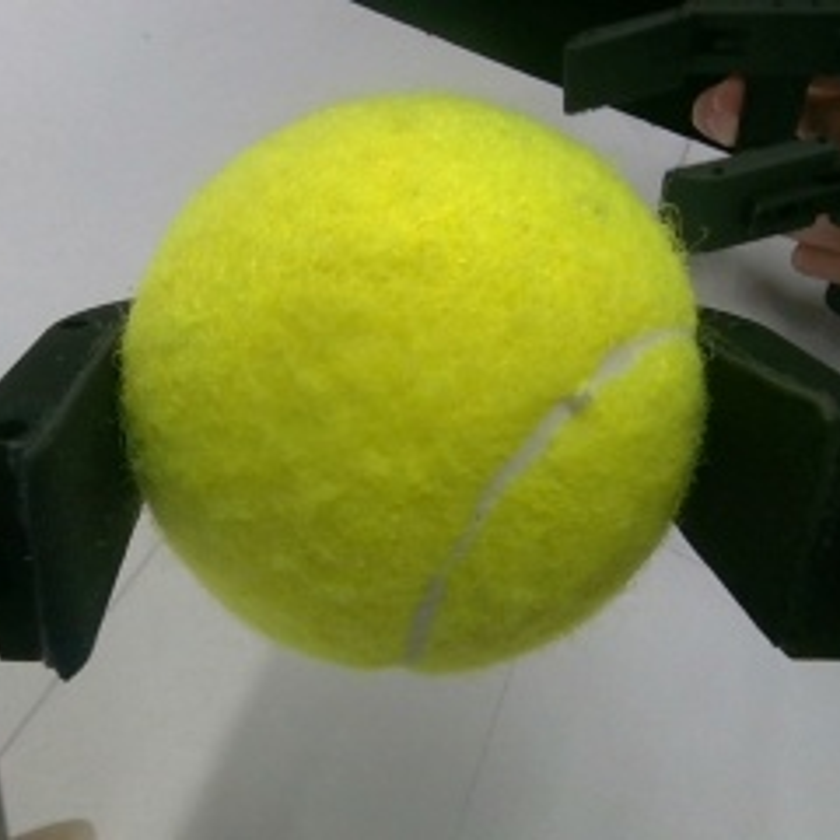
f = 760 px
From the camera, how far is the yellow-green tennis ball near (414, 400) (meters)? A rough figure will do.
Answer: 0.06m
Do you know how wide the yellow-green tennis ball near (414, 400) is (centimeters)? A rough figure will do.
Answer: 5cm
